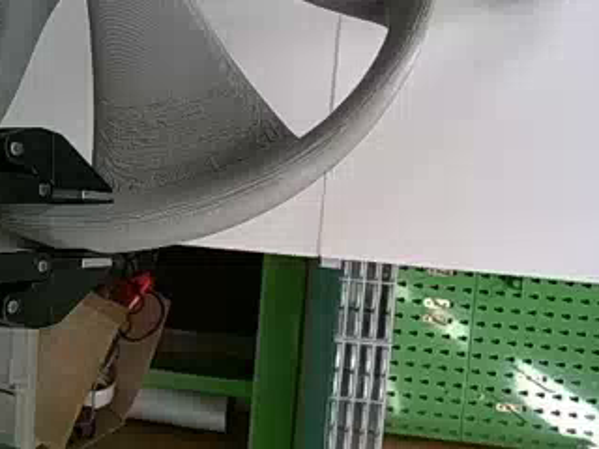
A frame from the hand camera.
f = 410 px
> Using depth, how far is the spot at pixel (551,347) from the spot at pixel (523,279)? No need to be exact.
About 0.2 m.
> I'd like the distance from the camera to the spot at pixel (238,410). No need to be exact.
Roughly 1.3 m from the viewpoint.
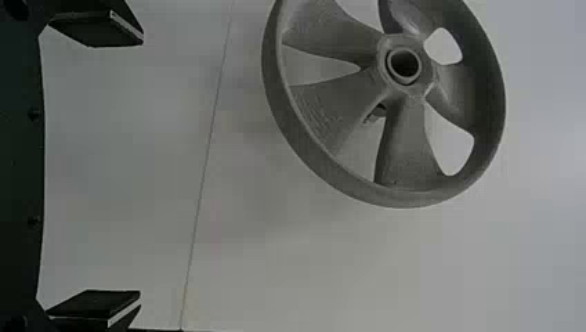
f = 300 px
> Using depth, how far is the spot at pixel (402,277) from the spokes at pixel (404,143)? No need to be exact.
About 0.2 m.
> I'd like the distance from the camera to the spokes at pixel (404,143). No need to be exact.
Roughly 0.3 m from the viewpoint.
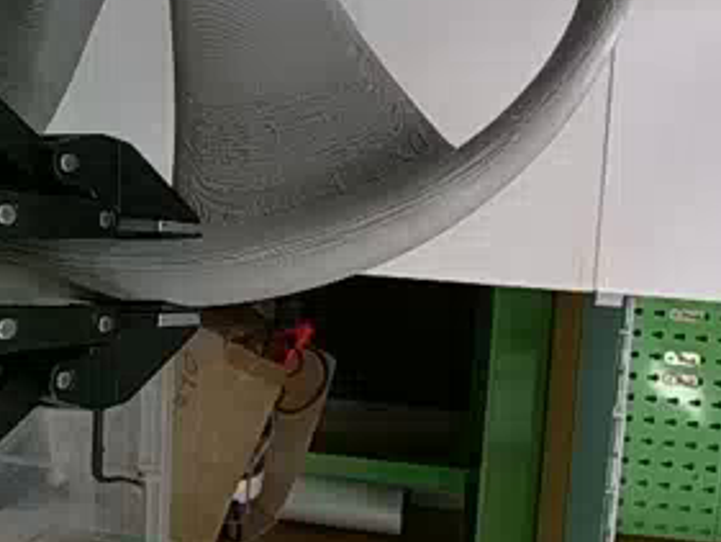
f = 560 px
> Using depth, how far is the large grey spoked wheel at pixel (298,124) from the cardboard box at pixel (227,443)? No need to be exact.
About 0.7 m.
> I'd like the distance from the camera to the cardboard box at pixel (227,443). No need to be exact.
Roughly 0.8 m from the viewpoint.
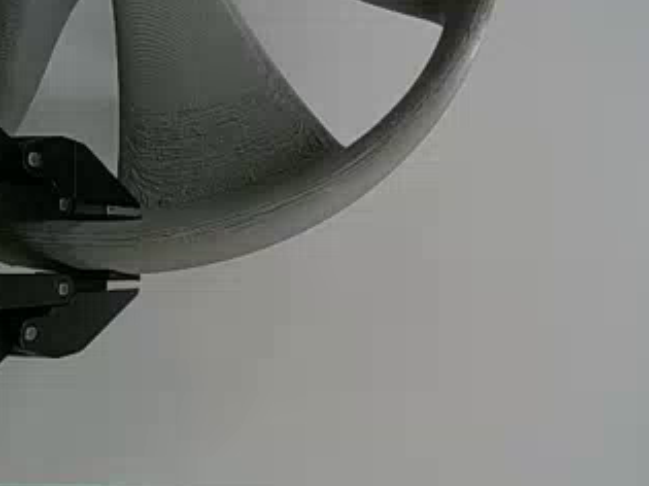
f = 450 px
> Using depth, how far is the spot at pixel (77,460) from the wheel at pixel (270,221)? No need to be exact.
About 0.3 m.
> I'd like the distance from the camera to the spot at pixel (378,433). No need to be exact.
Roughly 0.3 m from the viewpoint.
